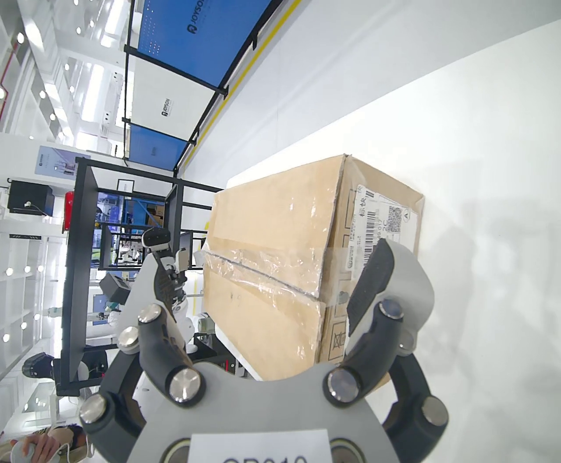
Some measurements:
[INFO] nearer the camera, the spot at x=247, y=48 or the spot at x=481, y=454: spot at x=481, y=454
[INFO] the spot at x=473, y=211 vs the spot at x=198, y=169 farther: spot at x=198, y=169
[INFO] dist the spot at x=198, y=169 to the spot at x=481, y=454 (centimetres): 366.5
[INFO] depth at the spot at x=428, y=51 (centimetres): 77.0
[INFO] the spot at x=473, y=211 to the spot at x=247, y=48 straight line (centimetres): 269.7
